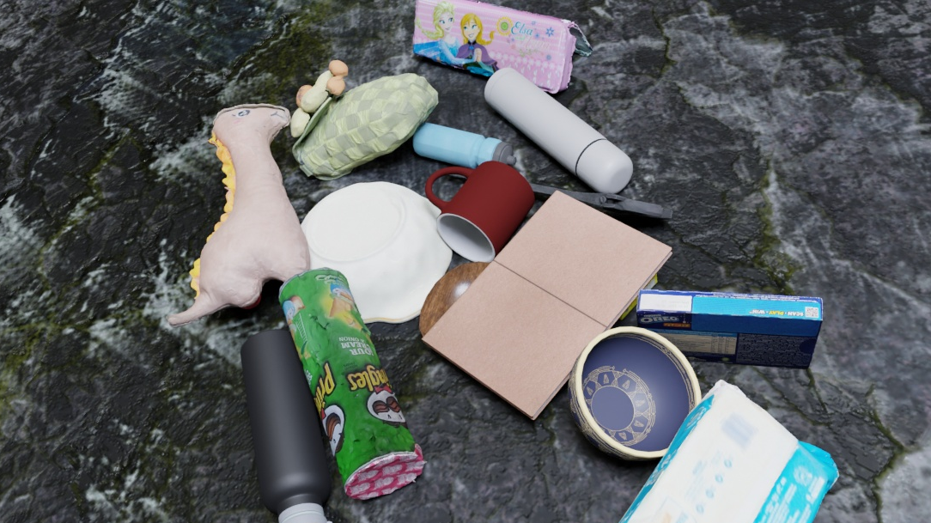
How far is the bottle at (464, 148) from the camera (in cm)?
92.2
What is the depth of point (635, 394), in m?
0.643
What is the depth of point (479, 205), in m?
0.795
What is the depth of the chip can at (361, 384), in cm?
72.9
